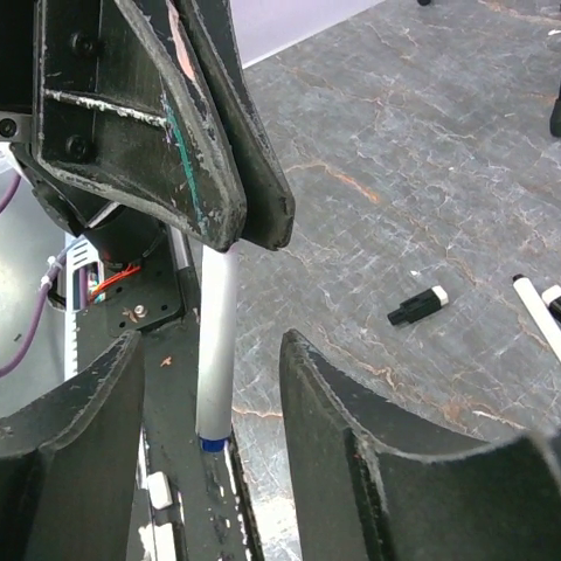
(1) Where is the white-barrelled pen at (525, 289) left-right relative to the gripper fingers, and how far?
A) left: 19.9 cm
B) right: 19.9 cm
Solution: B)
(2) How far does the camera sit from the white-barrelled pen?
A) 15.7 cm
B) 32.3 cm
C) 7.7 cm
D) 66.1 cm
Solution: B)
